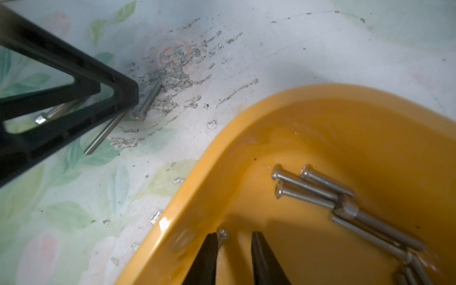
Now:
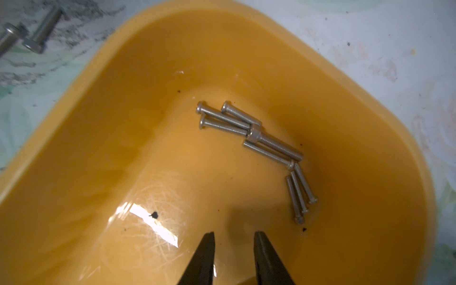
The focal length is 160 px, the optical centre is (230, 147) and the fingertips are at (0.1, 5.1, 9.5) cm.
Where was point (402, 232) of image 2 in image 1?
out of view
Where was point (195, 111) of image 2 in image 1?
[270, 176]
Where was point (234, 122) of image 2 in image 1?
[318, 191]
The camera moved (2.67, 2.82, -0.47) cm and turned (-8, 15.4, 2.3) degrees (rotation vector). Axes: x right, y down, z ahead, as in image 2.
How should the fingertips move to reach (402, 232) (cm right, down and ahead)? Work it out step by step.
Same point in image 1: out of view, so can't triangulate
Depth by eye ≈ 8.2 cm
Right of the camera ≈ 8.8 cm
Down from the camera ≈ 4.0 cm
Offset = (right, down, depth) - fingertips = (8.8, 4.0, 8.2) - (0.1, 5.1, 9.5) = (8.7, -1.1, -1.3) cm
If I closed now, would that point be between the fingertips? no
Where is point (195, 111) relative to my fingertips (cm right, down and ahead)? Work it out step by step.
Same point in image 1: (270, 176)
Lens distortion: small, but non-square pixels can throw off triangulation
Depth by eye ≈ 12.5 cm
Right of the camera = (x - centre x) × depth / focal length = (195 - 230) × 12.5 / 160 = -2.7 cm
Down from the camera = (y - centre y) × depth / focal length = (111 - 147) × 12.5 / 160 = -2.8 cm
Offset = (right, down, depth) - fingertips = (-2.7, -2.8, 12.5) - (0.1, 5.1, 9.5) = (-2.8, -7.9, 3.0) cm
If I closed now, would that point be between the fingertips? no
